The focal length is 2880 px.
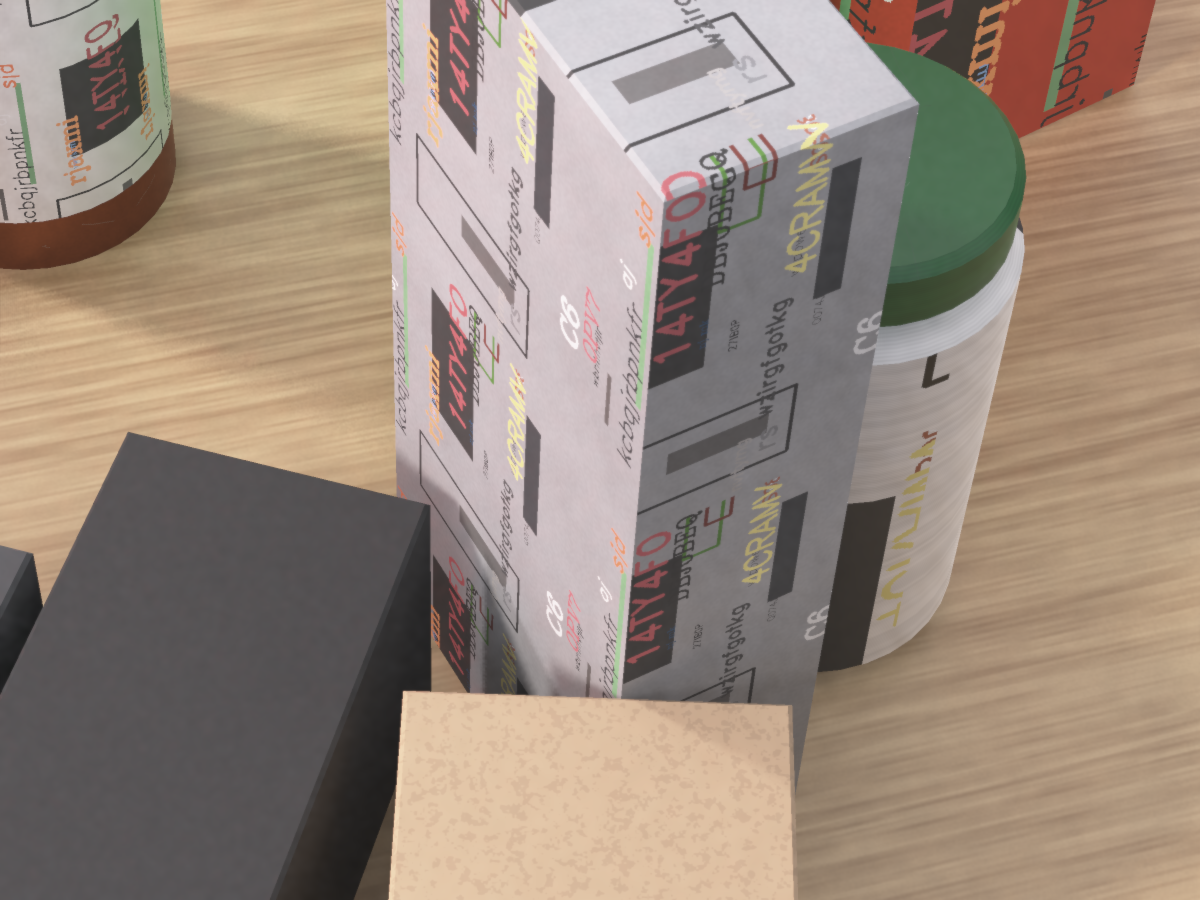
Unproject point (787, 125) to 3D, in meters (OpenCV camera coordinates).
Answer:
(0.026, -0.045, 0.396)

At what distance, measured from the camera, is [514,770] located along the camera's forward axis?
0.470m

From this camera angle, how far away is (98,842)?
47.1 cm

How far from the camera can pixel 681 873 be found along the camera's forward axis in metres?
0.459

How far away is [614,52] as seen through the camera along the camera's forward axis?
0.404 metres

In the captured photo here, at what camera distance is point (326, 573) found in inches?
19.93

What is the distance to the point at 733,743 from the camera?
1.558 feet

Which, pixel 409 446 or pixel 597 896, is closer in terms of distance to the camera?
pixel 597 896

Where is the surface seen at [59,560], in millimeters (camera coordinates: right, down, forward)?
(-109, 22, 581)

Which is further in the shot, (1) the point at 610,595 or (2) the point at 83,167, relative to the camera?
(2) the point at 83,167

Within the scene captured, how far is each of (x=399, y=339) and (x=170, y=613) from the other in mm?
64

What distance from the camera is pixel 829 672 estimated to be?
0.572 metres

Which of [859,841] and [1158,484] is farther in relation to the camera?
[1158,484]

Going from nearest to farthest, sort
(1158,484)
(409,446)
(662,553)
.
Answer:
(662,553) → (409,446) → (1158,484)

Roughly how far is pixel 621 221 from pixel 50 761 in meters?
0.148

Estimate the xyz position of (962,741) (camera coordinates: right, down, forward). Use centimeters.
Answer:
(7.1, 5.7, 56.3)

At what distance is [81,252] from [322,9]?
9.5 cm

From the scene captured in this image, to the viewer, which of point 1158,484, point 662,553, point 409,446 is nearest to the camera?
point 662,553

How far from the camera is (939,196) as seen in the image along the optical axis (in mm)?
490

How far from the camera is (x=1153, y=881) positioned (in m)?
0.545

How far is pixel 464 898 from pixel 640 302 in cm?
10.6

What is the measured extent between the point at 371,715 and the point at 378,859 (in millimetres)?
44

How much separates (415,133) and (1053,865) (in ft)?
0.628
